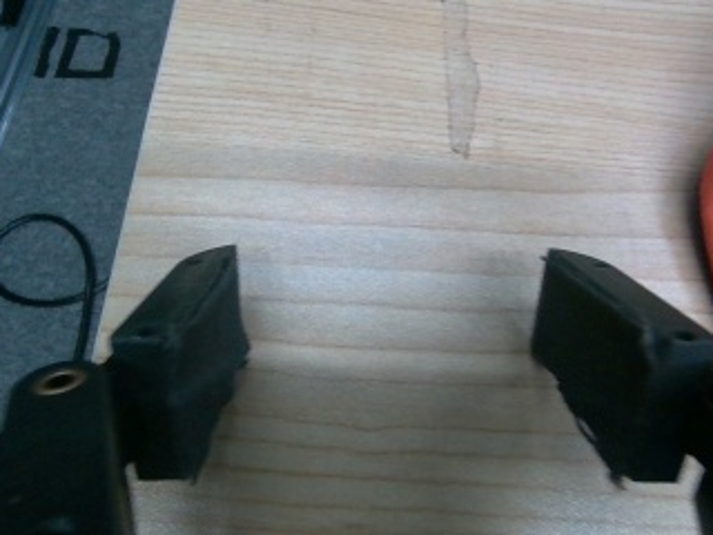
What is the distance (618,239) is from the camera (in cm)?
11.5

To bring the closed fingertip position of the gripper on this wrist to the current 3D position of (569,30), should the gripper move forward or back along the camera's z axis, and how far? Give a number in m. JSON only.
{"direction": "forward", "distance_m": 0.024}

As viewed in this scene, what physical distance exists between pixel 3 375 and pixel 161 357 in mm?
799

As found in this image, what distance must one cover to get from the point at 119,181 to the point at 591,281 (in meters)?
0.839

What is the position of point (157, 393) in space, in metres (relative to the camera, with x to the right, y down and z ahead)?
(-0.027, 0.017, 0.065)

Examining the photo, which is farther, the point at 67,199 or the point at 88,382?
the point at 67,199

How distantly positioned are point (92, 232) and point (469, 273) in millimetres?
782

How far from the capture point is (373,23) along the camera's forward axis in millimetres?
134

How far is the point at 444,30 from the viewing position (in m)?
0.134

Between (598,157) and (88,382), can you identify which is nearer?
(88,382)

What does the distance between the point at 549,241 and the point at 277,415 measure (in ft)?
0.239

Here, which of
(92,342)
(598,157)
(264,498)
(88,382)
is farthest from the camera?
(92,342)

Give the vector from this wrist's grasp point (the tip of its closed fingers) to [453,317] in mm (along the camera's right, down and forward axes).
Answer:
(14, 5, -6)

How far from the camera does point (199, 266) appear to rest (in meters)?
0.083

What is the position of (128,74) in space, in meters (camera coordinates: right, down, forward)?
(-0.412, -0.348, 0.853)

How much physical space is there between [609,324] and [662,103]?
3.50 inches

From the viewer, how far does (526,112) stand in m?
0.126

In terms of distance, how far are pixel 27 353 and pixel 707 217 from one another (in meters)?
0.820

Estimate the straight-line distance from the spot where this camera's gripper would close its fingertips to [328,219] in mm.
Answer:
23

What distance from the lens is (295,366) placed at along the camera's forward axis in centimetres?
10.2

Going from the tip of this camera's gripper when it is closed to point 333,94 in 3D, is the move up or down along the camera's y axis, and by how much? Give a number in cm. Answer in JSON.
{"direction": "up", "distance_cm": 5.2}

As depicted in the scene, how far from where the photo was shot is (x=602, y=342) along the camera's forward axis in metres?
0.073

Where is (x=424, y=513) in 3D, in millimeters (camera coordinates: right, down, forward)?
(13, 48, 93)

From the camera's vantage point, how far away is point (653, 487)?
0.095 metres

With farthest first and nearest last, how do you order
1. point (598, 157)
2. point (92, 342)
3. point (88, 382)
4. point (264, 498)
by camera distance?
point (92, 342) → point (598, 157) → point (264, 498) → point (88, 382)

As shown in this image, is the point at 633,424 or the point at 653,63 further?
the point at 653,63

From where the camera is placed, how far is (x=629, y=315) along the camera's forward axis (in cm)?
6.8
